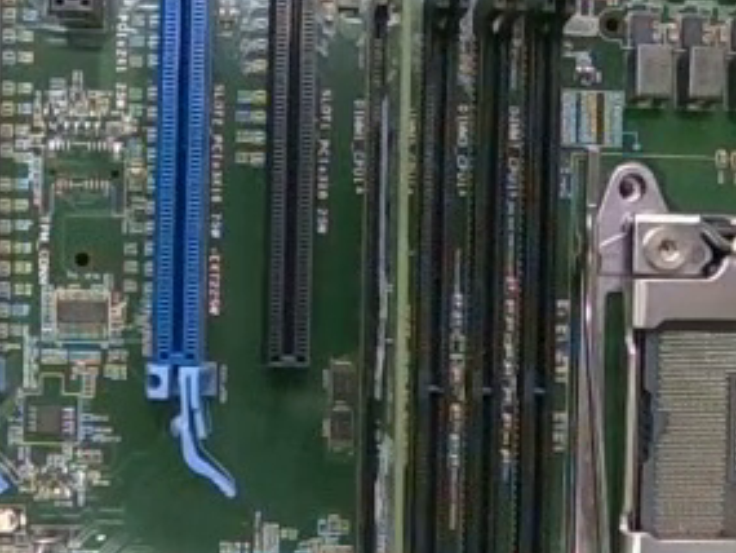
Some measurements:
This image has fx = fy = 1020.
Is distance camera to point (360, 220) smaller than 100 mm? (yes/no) No
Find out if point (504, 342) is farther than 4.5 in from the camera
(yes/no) Yes
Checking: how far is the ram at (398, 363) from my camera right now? Approx. 19.7 cm
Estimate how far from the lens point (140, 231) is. Approx. 19.8 cm
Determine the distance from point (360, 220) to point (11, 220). Approx. 6.7 cm
